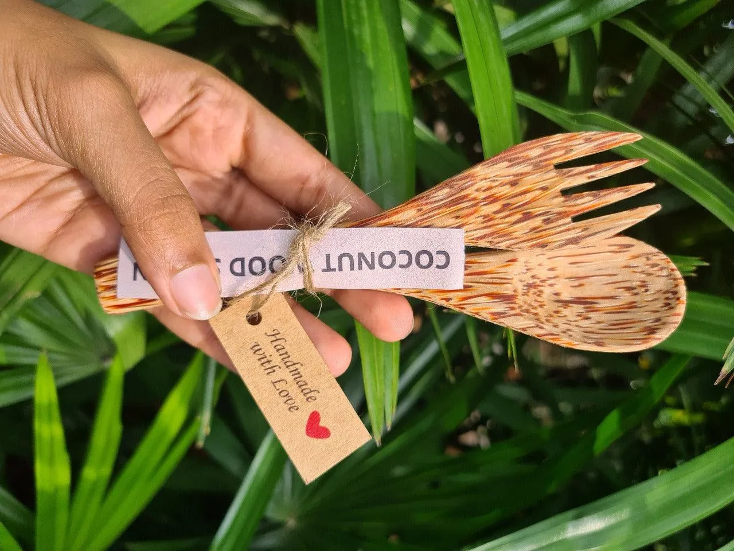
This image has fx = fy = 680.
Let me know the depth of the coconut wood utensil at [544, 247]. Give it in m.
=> 0.214 meters
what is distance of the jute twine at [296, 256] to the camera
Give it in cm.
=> 20.7 centimeters
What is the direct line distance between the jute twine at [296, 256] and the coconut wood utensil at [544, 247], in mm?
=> 78 millimeters
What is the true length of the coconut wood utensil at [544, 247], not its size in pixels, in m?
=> 0.182 meters
